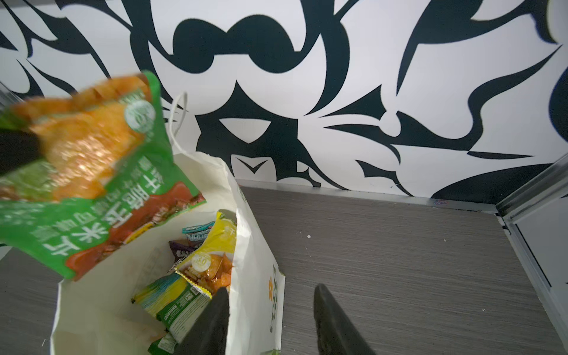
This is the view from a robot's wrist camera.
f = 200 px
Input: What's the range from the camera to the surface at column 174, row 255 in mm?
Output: 352
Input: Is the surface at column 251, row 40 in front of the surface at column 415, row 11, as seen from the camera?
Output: No
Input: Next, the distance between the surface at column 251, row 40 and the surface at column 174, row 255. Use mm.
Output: 361
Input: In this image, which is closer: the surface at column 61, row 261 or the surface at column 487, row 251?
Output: surface at column 61, row 261
